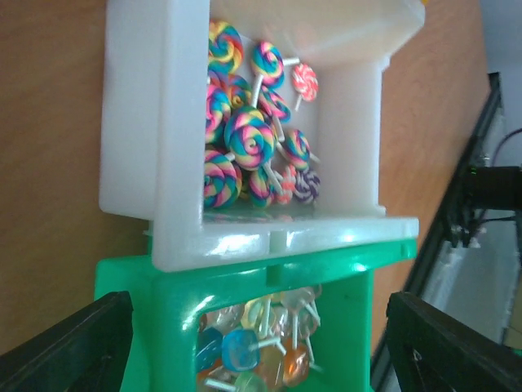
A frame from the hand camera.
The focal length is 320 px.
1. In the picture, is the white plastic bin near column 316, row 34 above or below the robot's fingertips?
above
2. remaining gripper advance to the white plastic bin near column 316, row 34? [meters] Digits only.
0.131
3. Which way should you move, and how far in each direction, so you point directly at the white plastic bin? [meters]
right 0.032, up 0.080
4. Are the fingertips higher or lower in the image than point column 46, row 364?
higher
